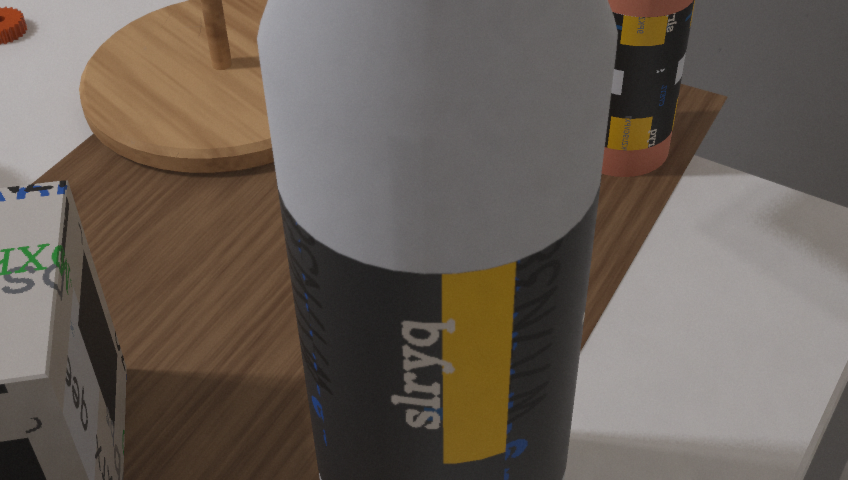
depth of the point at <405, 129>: 8.0 inches
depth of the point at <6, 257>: 12.5 inches
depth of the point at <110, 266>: 17.6 inches
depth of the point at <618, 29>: 17.1 inches
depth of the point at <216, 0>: 19.7 inches
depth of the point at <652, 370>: 15.9 inches
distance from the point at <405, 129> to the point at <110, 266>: 10.8 inches
